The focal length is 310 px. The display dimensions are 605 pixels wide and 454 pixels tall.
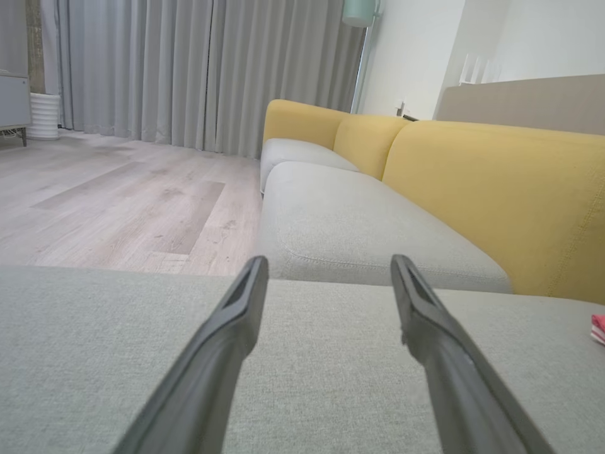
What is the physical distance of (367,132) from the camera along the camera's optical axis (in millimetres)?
1933

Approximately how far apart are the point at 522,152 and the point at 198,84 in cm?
327.0

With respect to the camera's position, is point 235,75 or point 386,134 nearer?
point 386,134

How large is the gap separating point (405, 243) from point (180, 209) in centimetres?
131.3

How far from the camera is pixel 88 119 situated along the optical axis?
3277 mm

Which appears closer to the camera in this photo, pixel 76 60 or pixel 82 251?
pixel 82 251

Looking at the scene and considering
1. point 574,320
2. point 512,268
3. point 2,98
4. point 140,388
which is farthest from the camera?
point 2,98

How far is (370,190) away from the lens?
1107 mm

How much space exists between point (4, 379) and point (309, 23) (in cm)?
373.4

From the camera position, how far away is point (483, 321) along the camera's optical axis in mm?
360

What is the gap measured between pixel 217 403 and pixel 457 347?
0.175 feet

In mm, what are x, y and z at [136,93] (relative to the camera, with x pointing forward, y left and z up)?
(3253, 1674, 1355)

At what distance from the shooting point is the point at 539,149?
0.733 metres

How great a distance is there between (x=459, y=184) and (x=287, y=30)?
9.762ft

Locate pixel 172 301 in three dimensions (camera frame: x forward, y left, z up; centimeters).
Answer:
(32.8, 13.5, -7.7)

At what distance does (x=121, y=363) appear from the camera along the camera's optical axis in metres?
0.234

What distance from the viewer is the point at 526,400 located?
242 millimetres

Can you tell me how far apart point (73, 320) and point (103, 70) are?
3.737 m

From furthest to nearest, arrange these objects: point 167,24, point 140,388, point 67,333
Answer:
point 167,24
point 67,333
point 140,388

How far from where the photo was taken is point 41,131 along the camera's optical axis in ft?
8.457

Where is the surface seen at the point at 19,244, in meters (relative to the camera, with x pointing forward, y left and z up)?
(1.078, 0.961, -0.061)

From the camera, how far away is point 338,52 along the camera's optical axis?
3332mm

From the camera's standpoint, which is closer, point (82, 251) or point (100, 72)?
point (82, 251)
